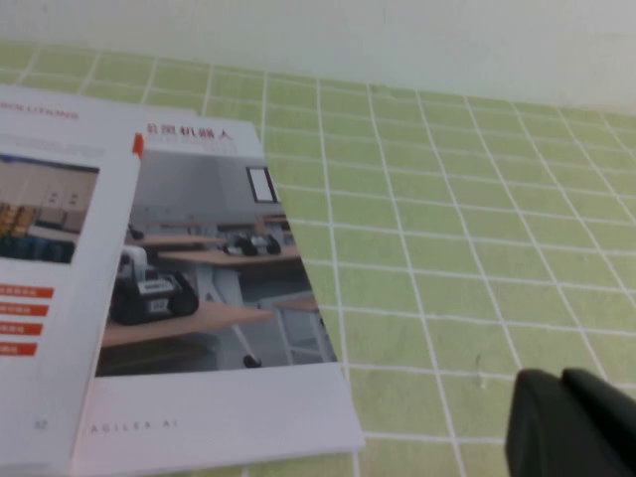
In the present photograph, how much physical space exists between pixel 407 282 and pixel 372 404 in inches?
4.07

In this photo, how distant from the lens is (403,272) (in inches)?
15.57

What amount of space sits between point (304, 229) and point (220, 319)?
104mm

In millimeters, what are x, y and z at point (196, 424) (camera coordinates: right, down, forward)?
(-56, 81, 282)

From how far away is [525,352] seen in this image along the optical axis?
14.18 inches

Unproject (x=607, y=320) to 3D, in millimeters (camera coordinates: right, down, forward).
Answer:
(192, 45, 401)

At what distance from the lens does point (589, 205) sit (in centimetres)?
51.2

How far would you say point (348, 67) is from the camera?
60.6 cm

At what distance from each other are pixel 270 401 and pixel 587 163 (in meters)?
0.415

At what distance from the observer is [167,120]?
1.598 ft

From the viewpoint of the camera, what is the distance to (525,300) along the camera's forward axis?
1.304 ft

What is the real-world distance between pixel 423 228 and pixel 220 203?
148 millimetres

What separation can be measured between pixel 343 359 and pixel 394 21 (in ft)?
1.252

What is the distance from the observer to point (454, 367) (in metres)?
0.340

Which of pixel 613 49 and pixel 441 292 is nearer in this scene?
pixel 441 292

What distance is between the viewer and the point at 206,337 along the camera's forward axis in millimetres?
325

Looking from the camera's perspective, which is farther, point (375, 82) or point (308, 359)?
point (375, 82)

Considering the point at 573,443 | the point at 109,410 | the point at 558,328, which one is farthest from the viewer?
the point at 558,328

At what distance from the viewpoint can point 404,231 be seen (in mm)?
433

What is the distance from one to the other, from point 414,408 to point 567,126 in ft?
1.404

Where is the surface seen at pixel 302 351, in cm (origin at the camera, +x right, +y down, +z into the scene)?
(-0.8, 5.5, 33.1)

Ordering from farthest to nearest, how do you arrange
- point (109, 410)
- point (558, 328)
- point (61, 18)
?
1. point (61, 18)
2. point (558, 328)
3. point (109, 410)

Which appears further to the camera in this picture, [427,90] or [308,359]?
[427,90]
